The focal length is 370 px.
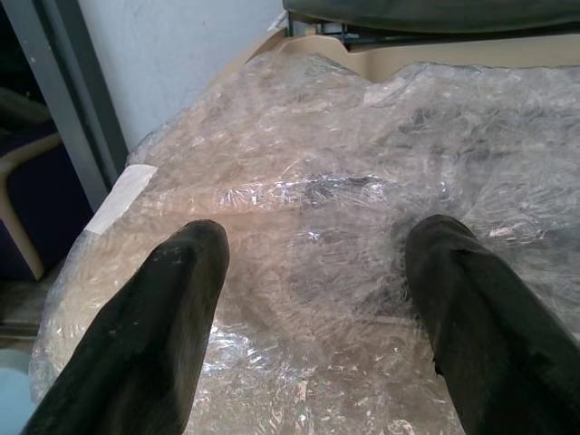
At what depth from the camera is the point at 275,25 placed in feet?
1.322

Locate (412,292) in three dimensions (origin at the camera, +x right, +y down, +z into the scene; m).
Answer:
(0.030, 0.019, 0.093)

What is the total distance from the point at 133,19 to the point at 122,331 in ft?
2.029

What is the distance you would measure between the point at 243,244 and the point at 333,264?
3.0 centimetres

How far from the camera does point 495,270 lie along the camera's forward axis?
0.070 m

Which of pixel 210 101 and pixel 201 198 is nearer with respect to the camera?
pixel 201 198

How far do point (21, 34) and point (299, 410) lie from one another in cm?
64.4

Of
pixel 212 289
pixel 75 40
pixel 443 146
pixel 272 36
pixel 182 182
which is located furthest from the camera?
pixel 75 40

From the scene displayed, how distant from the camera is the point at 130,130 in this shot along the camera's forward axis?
660mm

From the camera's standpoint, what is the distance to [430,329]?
8.3 cm

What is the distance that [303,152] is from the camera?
123mm

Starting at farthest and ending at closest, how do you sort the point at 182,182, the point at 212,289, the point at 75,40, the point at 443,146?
the point at 75,40 > the point at 182,182 > the point at 443,146 > the point at 212,289

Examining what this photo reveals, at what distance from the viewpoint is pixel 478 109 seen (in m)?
0.114

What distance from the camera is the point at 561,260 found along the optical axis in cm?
9.4

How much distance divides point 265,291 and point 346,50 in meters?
0.325

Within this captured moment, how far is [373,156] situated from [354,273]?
3.7 cm

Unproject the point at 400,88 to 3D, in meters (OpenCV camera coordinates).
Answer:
(0.036, -0.043, 0.123)

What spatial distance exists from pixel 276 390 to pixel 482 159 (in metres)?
0.090

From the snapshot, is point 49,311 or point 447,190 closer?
point 447,190

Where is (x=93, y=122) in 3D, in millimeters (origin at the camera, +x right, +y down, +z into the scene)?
(-328, -157, 603)

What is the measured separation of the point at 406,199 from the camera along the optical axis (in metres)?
0.109

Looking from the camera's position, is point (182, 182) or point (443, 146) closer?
point (443, 146)

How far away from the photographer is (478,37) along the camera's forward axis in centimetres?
36.3
